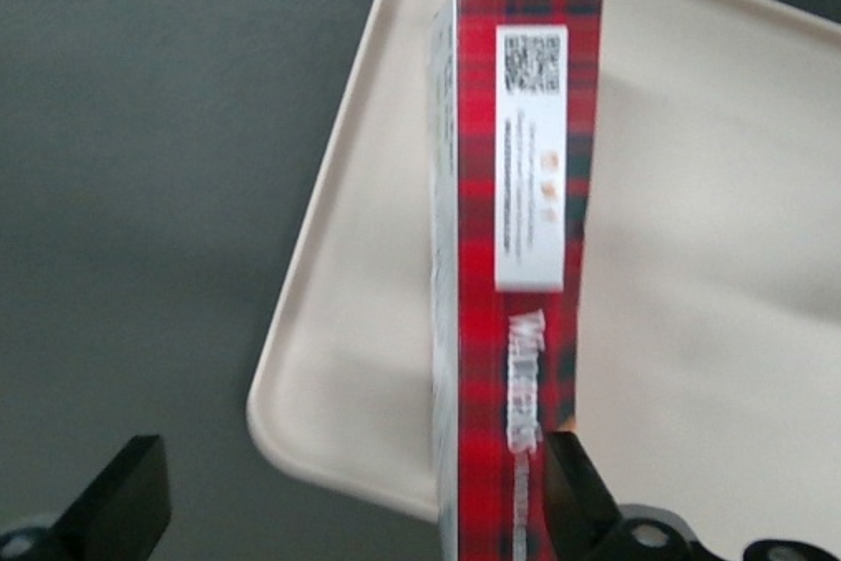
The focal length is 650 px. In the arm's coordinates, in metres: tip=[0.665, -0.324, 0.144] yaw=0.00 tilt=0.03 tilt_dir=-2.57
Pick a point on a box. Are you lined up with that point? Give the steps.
Box: pixel (516, 47)
Going straight down, the gripper lands at: (377, 292)
Offset right in the image: about 0.045 m
Offset up in the image: about 0.098 m
Image right, in the arm's axes = (cos(yaw), sin(yaw)) = (cos(0.00), sin(0.00)) = (1.000, 0.000)
Image up, in the arm's axes = (-sin(yaw), cos(yaw)) = (0.000, 1.000)
Move = offset right * image right + offset up * image up = 0.045 * (1.000, 0.000) + 0.098 * (0.000, 1.000) = (0.045, 0.098) m
Goal = tip + move = (0.665, -0.324) + (0.045, 0.098) = (0.710, -0.226) m
Length of the move = sqrt(0.045^2 + 0.098^2) = 0.108 m
Lined up (within 0.02 m)? 0.108 >= 0.02, so no
